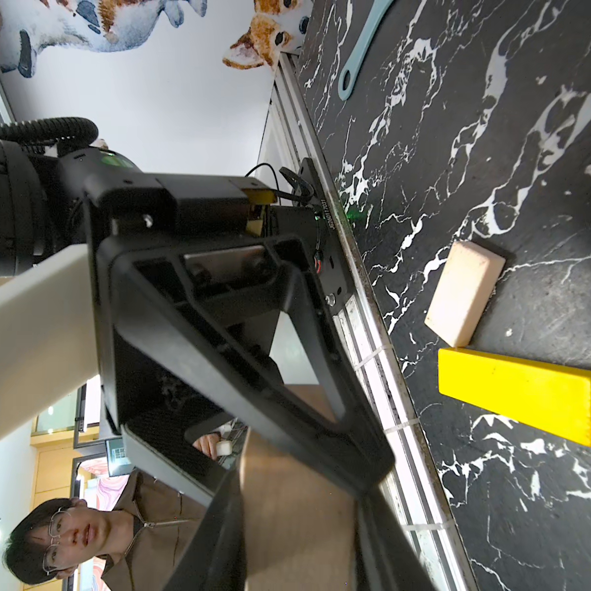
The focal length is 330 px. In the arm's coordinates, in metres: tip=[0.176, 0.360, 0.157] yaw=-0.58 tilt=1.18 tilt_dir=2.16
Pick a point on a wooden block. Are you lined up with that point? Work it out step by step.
Wooden block: at (550, 397)
Going straight down, the gripper lands at: (580, 409)
Error right in the image ≈ -0.013 m
Error up in the image ≈ 0.001 m
Image right, in the arm's axes = (cos(yaw), sin(yaw)) = (cos(-0.58), sin(-0.58)) = (0.836, -0.548)
Image up, in the arm's axes = (-sin(yaw), cos(yaw)) = (0.548, 0.836)
Move = error right · image right + error up · image up = -0.013 · (0.836, -0.548) + 0.001 · (0.548, 0.836) = (-0.010, 0.008) m
New position = tip + move = (0.176, 0.360) + (-0.010, 0.008) = (0.166, 0.368) m
Distance to move = √((-0.010)² + 0.008²) = 0.013 m
Lined up (within 0.02 m)? 0.013 < 0.02, so yes
